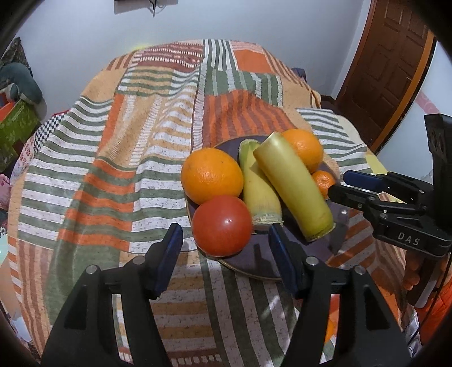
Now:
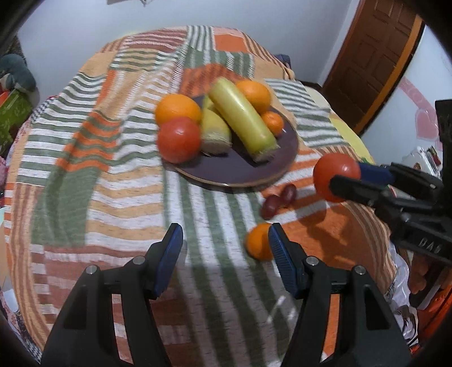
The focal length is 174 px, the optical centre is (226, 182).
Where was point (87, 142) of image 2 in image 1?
[94, 203]
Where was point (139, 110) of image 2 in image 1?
[158, 160]
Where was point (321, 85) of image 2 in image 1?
[334, 97]
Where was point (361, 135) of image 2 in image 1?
[377, 153]
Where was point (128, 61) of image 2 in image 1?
[138, 83]
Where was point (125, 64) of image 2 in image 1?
[135, 86]
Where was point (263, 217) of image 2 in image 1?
hidden
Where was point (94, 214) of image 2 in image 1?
hidden
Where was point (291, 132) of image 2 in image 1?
hidden
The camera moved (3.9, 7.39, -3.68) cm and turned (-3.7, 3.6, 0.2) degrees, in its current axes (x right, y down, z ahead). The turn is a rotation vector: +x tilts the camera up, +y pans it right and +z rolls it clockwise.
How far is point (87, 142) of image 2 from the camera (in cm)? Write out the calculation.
Match in image 1: (94, 203)
Lens distortion: too large to triangulate
Estimated depth ≈ 18.9 cm
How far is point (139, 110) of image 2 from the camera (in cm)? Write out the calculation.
Match in image 1: (158, 160)
Lens distortion: too large to triangulate
Estimated depth ≈ 23.2 cm
